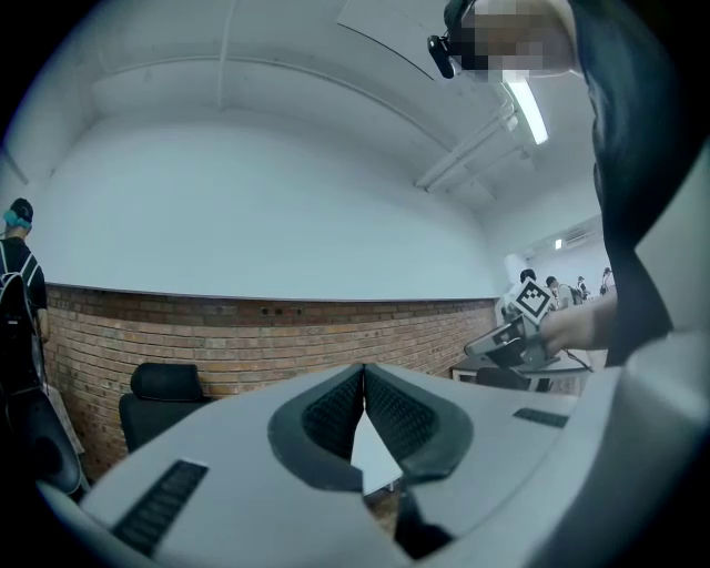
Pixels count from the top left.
Between the spot at pixel (x=232, y=345) and the spot at pixel (x=291, y=196), the greater distance from the camera belongs to the spot at pixel (x=291, y=196).
Between the spot at pixel (x=399, y=137) and the spot at pixel (x=465, y=229), the greater distance from the camera belongs to the spot at pixel (x=465, y=229).
Between the spot at pixel (x=508, y=284) and the spot at pixel (x=387, y=246), the greater distance from the camera belongs to the spot at pixel (x=508, y=284).
The range from the camera to the spot at pixel (x=324, y=137) is 1.3 metres.
